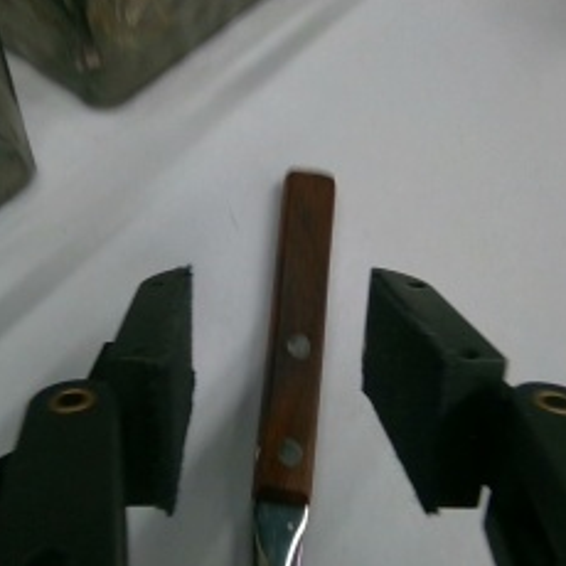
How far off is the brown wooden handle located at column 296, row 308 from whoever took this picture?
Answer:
Roughly 14.3 cm.
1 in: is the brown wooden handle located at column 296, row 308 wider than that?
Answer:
no
